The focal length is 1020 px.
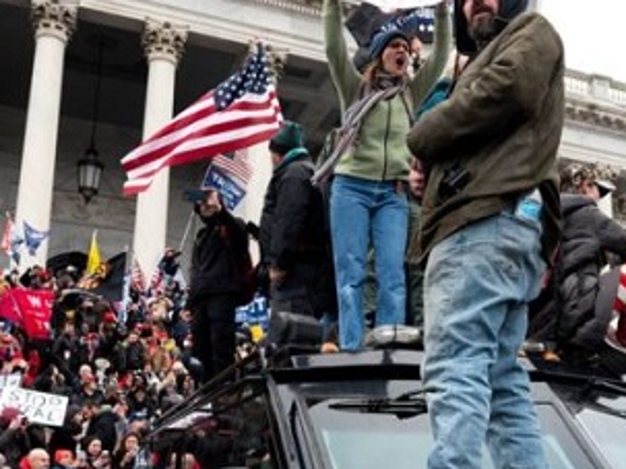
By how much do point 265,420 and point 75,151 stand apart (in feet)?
113

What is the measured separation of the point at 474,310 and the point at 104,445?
10.3 metres

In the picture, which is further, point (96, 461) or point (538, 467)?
point (96, 461)

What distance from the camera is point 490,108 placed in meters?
3.37

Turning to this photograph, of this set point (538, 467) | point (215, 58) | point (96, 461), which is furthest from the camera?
point (215, 58)

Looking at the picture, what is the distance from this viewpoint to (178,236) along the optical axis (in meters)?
36.9

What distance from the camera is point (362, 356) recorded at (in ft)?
13.8

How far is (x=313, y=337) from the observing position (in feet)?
15.4

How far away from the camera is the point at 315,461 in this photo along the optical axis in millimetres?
3565

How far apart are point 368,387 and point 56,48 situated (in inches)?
1007

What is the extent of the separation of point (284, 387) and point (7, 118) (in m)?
34.6

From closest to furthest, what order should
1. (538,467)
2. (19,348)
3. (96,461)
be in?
(538,467), (96,461), (19,348)

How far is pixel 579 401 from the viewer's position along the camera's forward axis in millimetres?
4123

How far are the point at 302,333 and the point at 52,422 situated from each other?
8324mm

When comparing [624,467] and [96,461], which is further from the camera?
[96,461]

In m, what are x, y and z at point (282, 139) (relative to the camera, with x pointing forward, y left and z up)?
(7.11, 0.20, 0.66)

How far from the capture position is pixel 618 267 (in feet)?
20.9

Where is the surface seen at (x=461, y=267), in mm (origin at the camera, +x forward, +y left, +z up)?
(3374, -502, -111)

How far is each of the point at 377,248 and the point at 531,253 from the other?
263 centimetres

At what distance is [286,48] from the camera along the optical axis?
30565 mm

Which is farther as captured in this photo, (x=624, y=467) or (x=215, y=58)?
(x=215, y=58)

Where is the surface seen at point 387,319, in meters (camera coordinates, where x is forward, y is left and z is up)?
(5.78, -0.43, -0.48)

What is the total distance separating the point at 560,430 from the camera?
12.9ft
